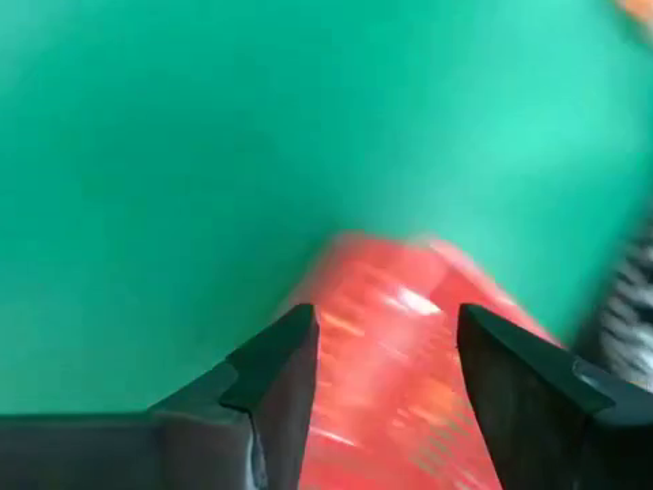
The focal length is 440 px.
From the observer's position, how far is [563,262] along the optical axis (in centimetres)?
27.8

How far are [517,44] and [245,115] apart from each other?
0.133 meters

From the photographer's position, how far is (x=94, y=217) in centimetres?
14.9

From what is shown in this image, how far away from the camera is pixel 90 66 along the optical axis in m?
0.136

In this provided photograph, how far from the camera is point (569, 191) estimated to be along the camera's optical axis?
0.259 m

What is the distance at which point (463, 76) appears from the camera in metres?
0.193

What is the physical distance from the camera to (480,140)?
21.1 centimetres

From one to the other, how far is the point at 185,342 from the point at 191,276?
0.028 metres

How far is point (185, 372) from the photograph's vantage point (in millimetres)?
182

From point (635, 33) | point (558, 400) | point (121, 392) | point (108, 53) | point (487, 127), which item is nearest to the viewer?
point (558, 400)

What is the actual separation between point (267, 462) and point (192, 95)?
0.408ft

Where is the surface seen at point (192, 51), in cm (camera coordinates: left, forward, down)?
(4.4, 14.7, -6.4)

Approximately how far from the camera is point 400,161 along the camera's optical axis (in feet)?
0.646

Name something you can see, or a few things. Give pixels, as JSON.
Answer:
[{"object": "red tray", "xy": [384, 327]}]

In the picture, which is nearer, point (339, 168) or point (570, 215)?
point (339, 168)

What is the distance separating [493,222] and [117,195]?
7.04 inches

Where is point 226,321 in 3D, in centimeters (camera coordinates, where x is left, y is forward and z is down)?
(4.1, 18.4, 3.2)

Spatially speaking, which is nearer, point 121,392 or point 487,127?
point 121,392
